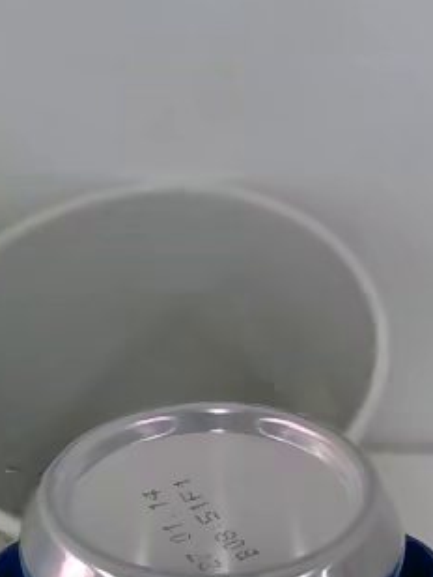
* **pixel 51,30 depth (from camera):** 34.0 cm.
* **camera range to pixel 19,475:** 39.4 cm.
* **est. distance pixel 111,182 to pixel 417,238:** 16.9 cm.
* **pixel 146,142 camera distance:** 37.7 cm.
* **pixel 135,344 distance to camera:** 44.1 cm.
